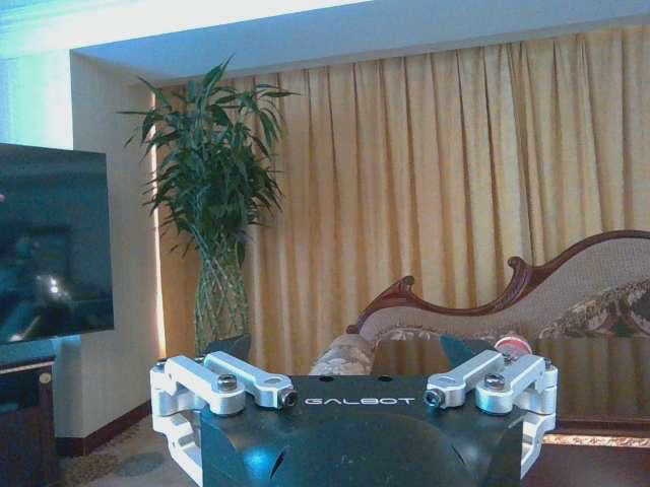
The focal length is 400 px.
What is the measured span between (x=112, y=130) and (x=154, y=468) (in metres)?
2.022

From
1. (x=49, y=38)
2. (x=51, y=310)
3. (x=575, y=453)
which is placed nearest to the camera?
(x=575, y=453)

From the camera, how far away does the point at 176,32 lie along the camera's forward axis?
2.149 meters

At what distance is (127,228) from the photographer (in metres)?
2.663

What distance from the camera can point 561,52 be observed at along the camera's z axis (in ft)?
8.435

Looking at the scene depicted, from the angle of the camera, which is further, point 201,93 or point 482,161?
point 482,161

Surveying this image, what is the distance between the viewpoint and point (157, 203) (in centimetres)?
209.7

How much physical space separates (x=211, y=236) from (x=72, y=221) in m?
0.690

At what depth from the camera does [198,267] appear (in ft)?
9.568

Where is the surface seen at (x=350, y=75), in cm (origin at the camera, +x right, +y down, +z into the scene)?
(16.7, -120.8, 278.1)

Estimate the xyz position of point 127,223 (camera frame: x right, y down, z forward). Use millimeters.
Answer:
(-1337, -166, 2665)

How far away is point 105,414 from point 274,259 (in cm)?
141.8

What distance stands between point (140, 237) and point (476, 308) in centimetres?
223.7

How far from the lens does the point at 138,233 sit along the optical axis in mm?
2764

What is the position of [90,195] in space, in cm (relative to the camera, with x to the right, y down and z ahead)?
(-124.0, -27.9, 208.5)

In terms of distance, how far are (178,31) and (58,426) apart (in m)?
2.299

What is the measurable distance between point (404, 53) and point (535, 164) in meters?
1.128

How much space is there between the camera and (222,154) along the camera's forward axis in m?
2.116

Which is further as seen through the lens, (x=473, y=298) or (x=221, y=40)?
(x=473, y=298)

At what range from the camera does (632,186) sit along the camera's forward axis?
2489 millimetres

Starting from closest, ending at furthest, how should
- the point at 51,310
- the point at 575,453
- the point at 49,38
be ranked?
the point at 575,453 → the point at 51,310 → the point at 49,38

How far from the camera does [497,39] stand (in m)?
2.519

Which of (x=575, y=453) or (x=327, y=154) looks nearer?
(x=575, y=453)
